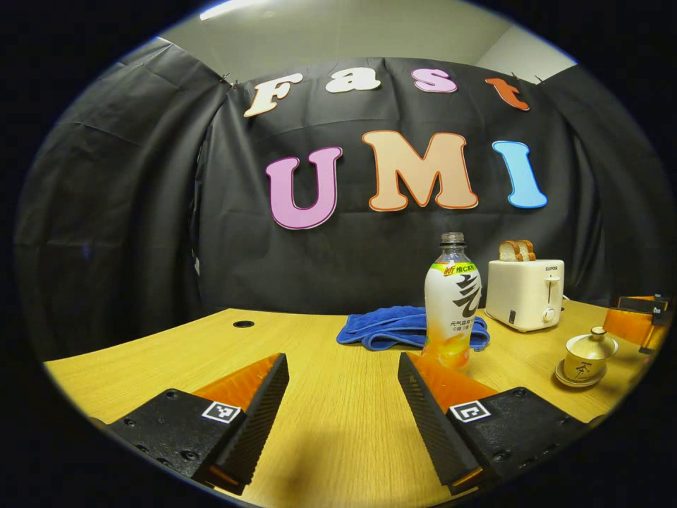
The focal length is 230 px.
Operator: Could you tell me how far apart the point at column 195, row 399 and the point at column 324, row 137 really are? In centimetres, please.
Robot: The 3D distance between the point at column 195, row 399 and the point at column 324, row 137 comes to 92 cm.
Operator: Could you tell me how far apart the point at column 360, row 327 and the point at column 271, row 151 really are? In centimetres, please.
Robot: The 3D distance between the point at column 360, row 327 and the point at column 271, row 151 comes to 83 cm.
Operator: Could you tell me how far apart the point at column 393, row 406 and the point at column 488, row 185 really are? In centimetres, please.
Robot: The 3D distance between the point at column 393, row 406 and the point at column 488, row 185 comes to 82 cm.
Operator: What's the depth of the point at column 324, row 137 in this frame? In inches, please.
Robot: The distance from the camera to the point at column 324, row 137 is 30 in.
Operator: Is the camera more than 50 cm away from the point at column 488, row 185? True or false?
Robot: true
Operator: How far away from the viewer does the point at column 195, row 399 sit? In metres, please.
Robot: The point at column 195, row 399 sits 0.06 m from the camera.
